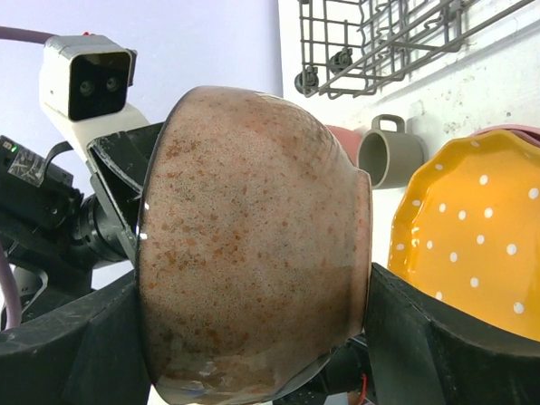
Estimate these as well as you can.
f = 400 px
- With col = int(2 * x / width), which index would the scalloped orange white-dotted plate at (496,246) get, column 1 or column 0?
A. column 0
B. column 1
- B
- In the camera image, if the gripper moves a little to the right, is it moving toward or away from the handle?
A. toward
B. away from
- A
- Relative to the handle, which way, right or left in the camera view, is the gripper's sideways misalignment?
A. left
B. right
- A
